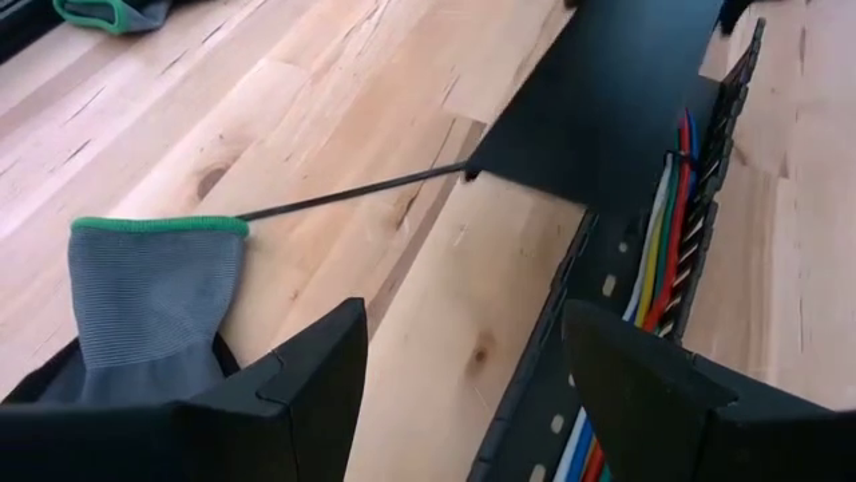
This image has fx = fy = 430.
Query: The grey glove at (153, 303) is on the left or the right of the end effector?
Result: left
Query: Need depth of the grey glove at (153, 303) from the camera. I need it in cm.
Result: approximately 20.0 cm
